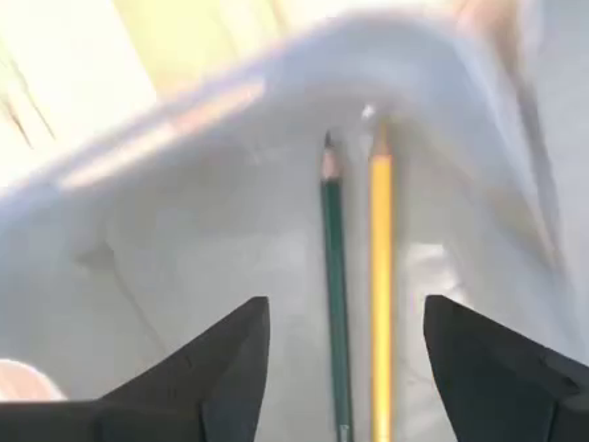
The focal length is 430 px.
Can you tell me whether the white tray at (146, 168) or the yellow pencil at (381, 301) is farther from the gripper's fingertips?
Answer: the white tray
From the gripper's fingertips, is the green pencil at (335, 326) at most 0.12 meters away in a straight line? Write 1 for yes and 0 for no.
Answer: 1
